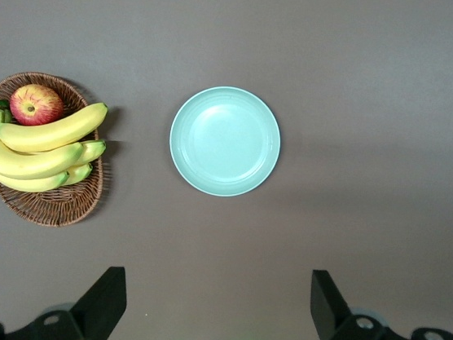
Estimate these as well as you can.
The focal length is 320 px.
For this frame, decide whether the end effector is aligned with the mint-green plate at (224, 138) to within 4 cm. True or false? False.
